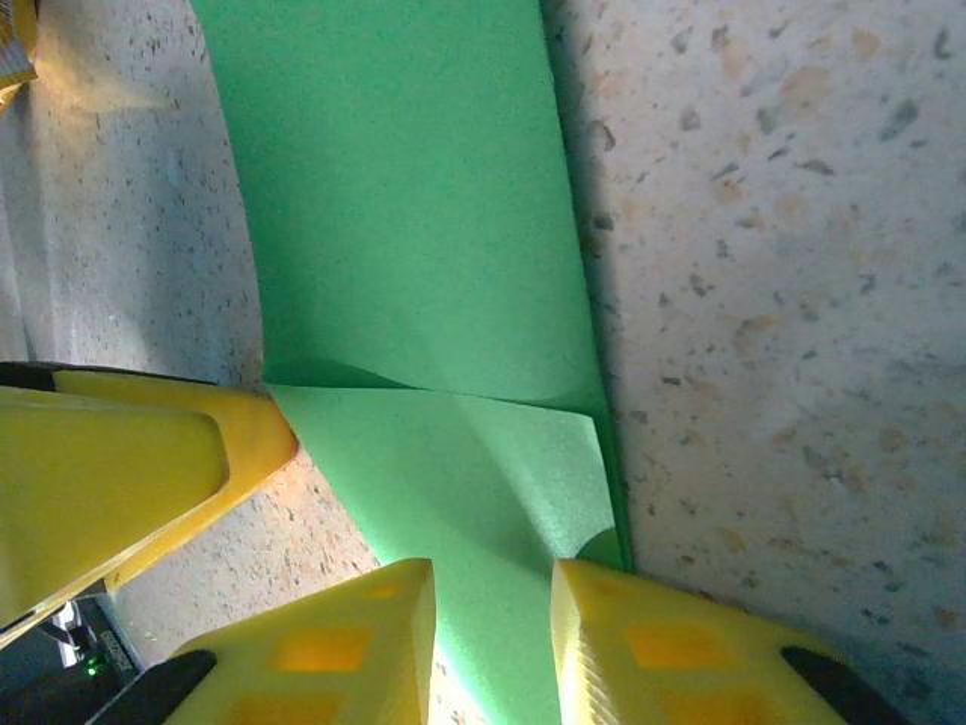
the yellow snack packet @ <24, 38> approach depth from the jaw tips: 18.6 centimeters
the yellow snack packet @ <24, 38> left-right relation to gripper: left
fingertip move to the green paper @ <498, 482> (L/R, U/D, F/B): right 0.1 centimeters / up 1.2 centimeters / forward 1.1 centimeters
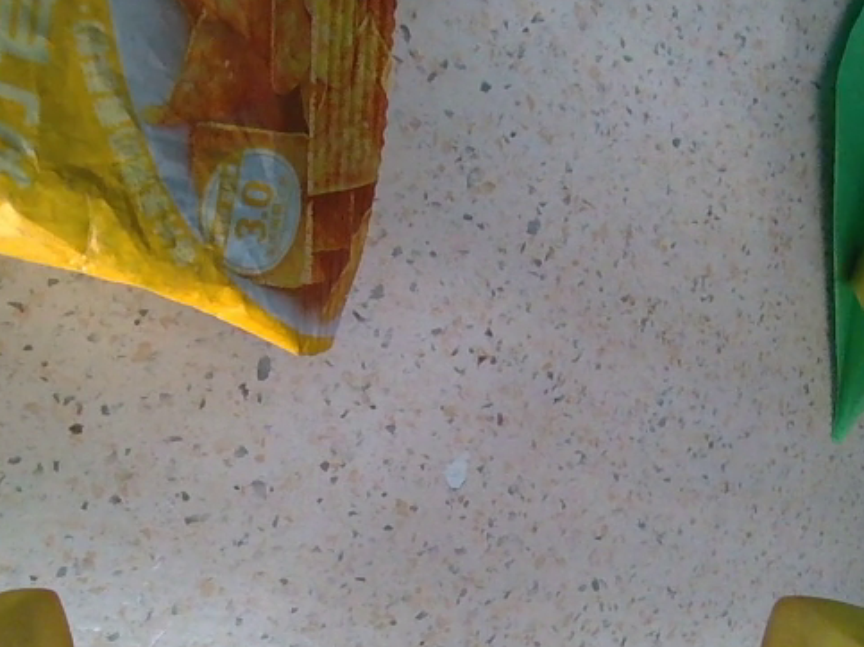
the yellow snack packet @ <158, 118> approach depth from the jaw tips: 3.7 centimeters
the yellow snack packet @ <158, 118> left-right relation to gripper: left
